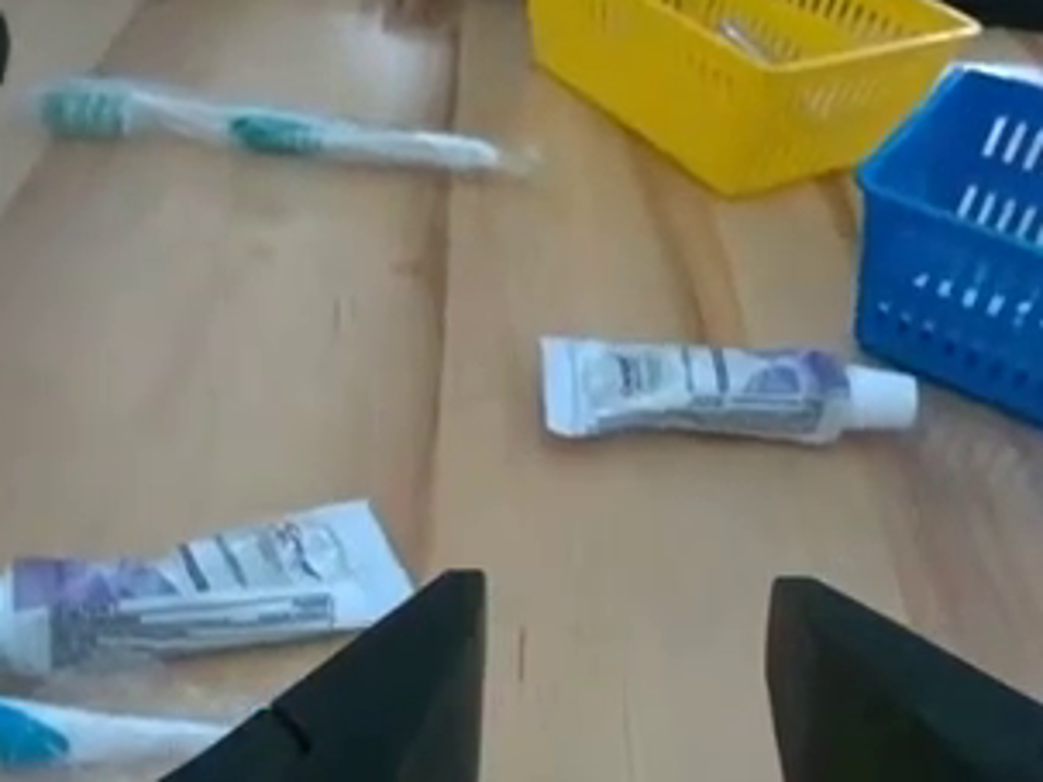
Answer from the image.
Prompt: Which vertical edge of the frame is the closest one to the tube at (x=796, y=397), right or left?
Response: right

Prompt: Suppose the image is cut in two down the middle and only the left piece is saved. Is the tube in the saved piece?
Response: no

